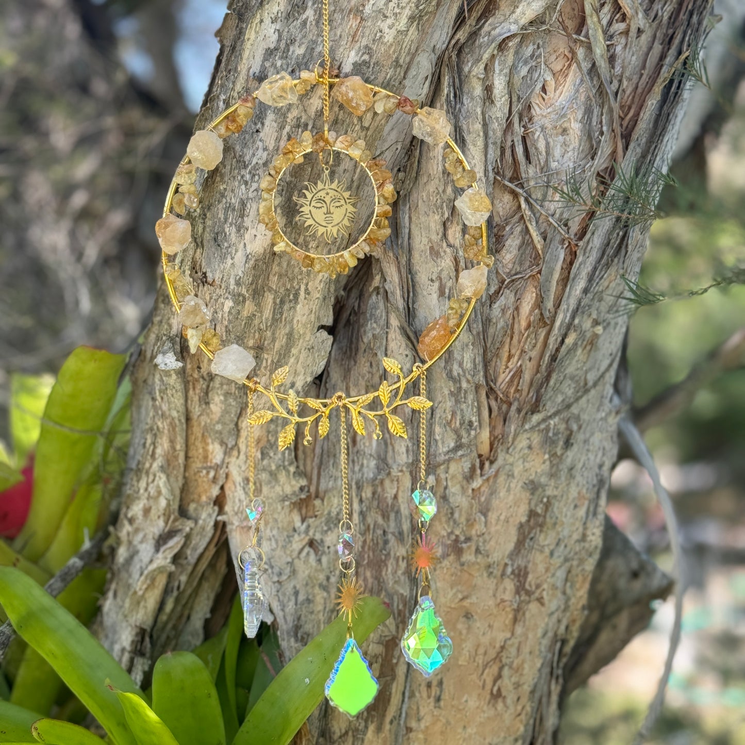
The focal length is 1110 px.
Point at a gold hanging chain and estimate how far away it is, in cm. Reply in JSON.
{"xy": [345, 465], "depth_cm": 52.8}
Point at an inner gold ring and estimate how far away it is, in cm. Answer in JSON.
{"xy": [339, 255], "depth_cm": 51.5}
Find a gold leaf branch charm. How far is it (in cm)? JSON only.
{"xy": [339, 400], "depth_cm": 52.6}
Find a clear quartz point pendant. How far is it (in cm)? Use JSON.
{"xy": [252, 592], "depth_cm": 51.1}
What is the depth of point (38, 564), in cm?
64.6
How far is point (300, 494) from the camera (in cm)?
55.6
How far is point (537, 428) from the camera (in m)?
0.534
